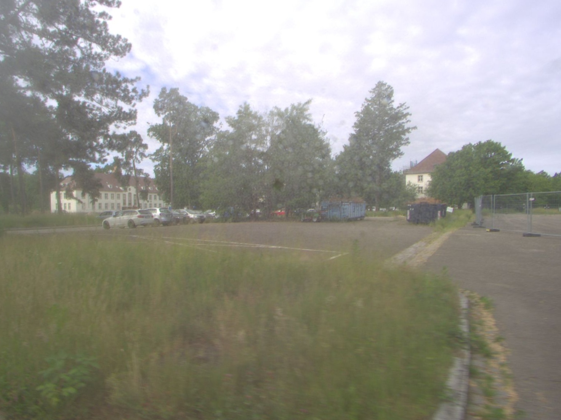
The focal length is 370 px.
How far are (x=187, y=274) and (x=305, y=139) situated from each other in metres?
28.2

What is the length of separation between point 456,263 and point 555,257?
334cm

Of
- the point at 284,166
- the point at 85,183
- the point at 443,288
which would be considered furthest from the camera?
the point at 85,183

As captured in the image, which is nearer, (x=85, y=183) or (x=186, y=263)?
(x=186, y=263)

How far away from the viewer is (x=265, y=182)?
99.6 feet

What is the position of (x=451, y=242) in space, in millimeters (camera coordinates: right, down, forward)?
(6880, 1297, 15883)

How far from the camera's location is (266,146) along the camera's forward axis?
3675cm

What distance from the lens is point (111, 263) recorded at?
18.6ft

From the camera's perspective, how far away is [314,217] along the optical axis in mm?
31470

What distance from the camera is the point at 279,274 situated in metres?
5.31

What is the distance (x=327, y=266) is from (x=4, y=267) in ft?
15.1

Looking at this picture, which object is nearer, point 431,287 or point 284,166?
point 431,287

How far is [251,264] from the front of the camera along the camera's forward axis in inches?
207

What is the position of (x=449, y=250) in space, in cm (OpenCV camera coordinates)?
(578, 133, 1344)

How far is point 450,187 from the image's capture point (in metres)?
70.3

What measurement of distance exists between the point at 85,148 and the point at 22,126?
3.96m

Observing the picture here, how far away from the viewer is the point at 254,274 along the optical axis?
527 centimetres

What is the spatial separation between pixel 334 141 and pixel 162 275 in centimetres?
2954

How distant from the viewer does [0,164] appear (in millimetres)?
74258

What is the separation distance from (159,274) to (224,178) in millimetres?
26906

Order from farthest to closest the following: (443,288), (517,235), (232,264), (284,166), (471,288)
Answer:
1. (284,166)
2. (517,235)
3. (471,288)
4. (443,288)
5. (232,264)

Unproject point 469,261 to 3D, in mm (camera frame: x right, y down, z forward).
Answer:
(5111, 1363, 10685)

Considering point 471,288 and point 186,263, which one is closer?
point 186,263
